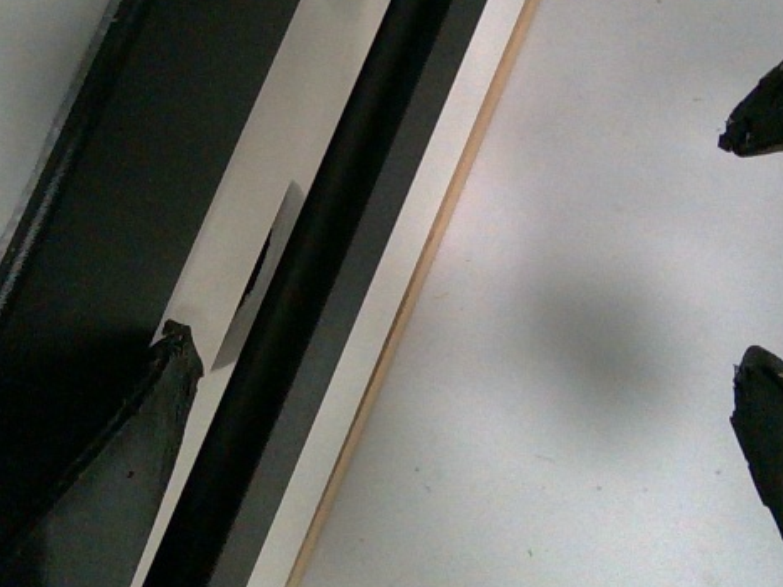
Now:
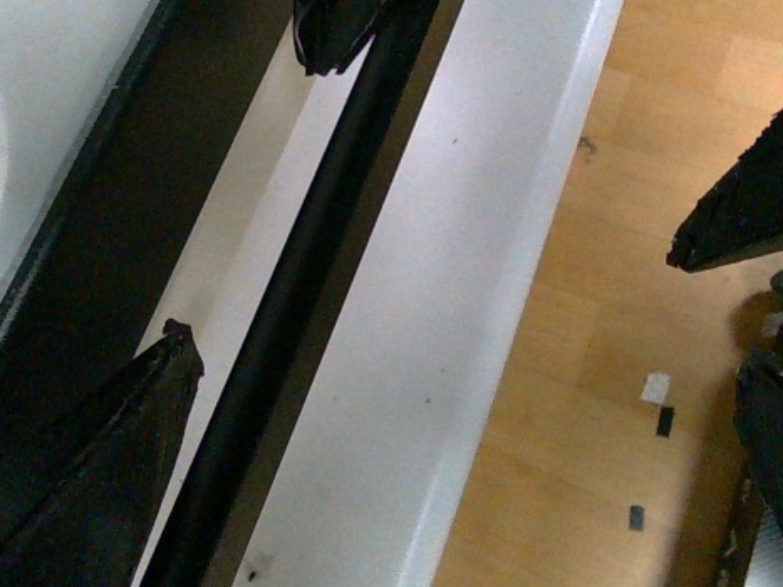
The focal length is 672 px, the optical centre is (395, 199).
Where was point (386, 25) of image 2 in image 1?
moved
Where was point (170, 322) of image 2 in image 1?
on the gripper
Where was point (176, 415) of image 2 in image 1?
on the gripper
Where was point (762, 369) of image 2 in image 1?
on the gripper
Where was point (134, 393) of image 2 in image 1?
on the gripper
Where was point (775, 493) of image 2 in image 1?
on the gripper
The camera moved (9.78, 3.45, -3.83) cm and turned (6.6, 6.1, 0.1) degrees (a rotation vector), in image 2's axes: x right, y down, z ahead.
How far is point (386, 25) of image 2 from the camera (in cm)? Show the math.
In image 1: it moved, so can't triangulate
Depth by eye: about 9.5 cm
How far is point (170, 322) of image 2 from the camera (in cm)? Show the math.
In image 1: it moves with the camera, so can't triangulate
Depth by eye: about 10.8 cm
